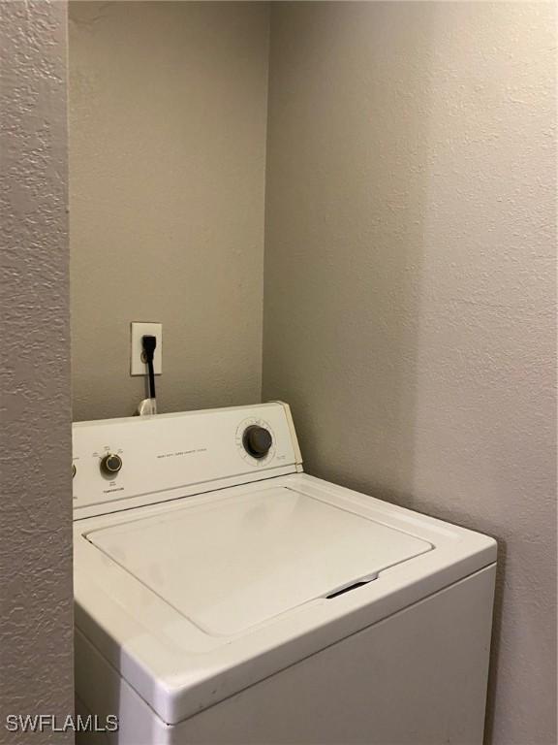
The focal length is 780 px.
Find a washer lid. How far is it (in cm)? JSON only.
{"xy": [252, 554], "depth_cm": 135.0}
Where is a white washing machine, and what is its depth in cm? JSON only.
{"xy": [265, 595], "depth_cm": 120.3}
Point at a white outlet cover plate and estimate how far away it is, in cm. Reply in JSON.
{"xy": [139, 347], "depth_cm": 181.7}
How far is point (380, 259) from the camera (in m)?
1.705
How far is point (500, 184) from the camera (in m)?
1.472
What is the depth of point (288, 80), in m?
1.940
